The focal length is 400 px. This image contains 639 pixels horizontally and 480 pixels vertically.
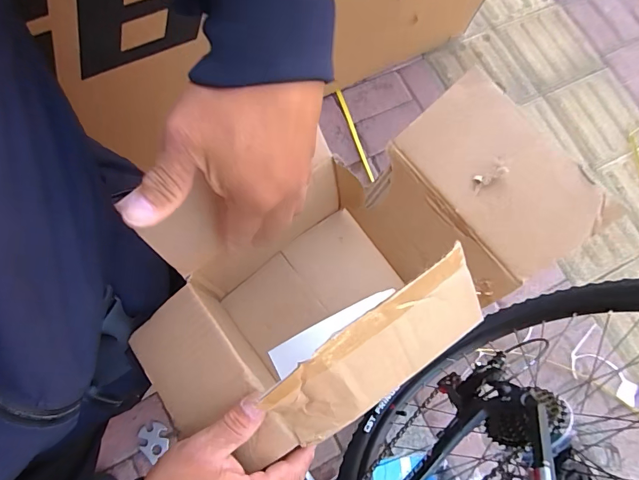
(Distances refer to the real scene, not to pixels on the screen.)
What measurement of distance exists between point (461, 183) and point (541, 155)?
5.8 centimetres

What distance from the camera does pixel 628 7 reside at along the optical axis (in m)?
1.291

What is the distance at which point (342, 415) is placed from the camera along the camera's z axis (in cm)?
29.0

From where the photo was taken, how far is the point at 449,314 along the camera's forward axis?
0.951ft

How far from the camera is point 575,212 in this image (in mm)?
318

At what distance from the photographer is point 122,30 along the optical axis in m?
0.594

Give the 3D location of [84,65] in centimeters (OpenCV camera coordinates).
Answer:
(-36.6, -26.8, 60.5)

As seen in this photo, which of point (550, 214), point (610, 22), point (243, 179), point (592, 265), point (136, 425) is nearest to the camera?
point (243, 179)

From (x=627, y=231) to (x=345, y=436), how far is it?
2.810 ft

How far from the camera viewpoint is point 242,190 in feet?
0.781

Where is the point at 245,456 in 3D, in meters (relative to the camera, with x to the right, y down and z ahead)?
(-0.061, 0.177, 0.307)

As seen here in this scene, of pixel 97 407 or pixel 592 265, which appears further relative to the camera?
pixel 592 265

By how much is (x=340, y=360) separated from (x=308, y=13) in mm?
201

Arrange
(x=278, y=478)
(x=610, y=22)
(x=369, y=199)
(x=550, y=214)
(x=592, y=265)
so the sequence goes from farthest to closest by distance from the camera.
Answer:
(x=610, y=22), (x=592, y=265), (x=369, y=199), (x=550, y=214), (x=278, y=478)

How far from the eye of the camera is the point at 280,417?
0.298 m

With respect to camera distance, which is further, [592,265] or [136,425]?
[592,265]

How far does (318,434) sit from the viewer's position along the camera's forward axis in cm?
29.6

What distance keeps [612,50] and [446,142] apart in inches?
47.05

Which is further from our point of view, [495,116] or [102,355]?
[495,116]

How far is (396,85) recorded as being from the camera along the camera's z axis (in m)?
1.120

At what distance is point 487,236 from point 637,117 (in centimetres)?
113.2

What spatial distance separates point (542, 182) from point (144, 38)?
589 millimetres

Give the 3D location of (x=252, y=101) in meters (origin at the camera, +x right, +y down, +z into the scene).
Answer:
(-0.036, -0.072, 0.212)
